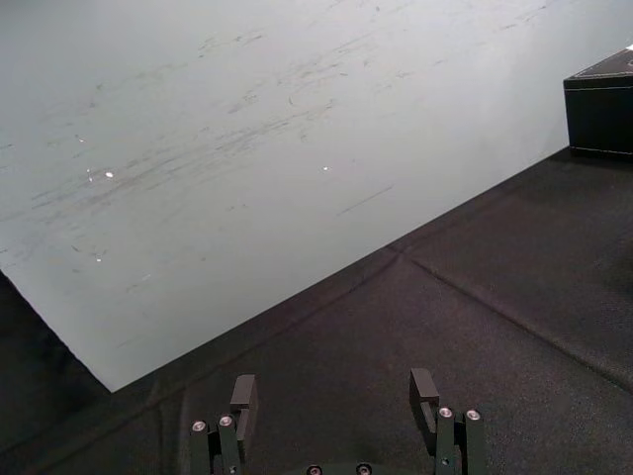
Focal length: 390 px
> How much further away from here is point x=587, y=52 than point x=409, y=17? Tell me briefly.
11.8cm more distance.
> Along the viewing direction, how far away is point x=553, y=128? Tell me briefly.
It's about 77.9cm away.
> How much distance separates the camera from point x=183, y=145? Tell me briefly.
60.0cm from the camera.
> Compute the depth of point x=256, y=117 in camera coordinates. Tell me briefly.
About 61.2cm from the camera.
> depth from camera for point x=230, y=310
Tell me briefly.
The depth is 68.5cm.
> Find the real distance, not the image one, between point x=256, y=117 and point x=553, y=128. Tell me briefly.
They're about 59.1cm apart.
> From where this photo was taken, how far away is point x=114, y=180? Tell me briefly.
The camera is 59.7cm from point x=114, y=180.
